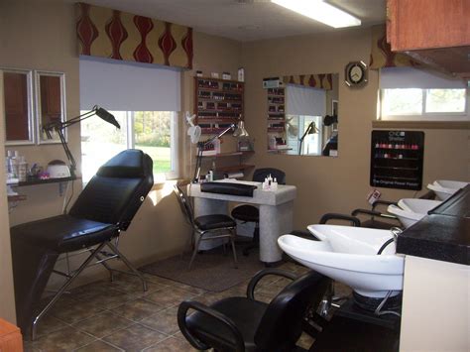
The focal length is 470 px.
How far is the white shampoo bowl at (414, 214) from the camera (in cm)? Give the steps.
Edges: (402, 225), (440, 201)
True span ≈ 30.2 cm
Span in pixels = √((440 - 402)² + (225 - 201)²) = 45 px
Depth = focal length · true span / span in pixels = 470 · 30.2 / 45 = 315.4 cm
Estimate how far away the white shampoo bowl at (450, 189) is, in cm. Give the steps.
Edges: (427, 187), (469, 182)
True span ≈ 35.1 cm
Span in pixels = √((469 - 427)² + (187 - 182)²) = 42 px
Depth = focal length · true span / span in pixels = 470 · 35.1 / 42 = 392.8 cm
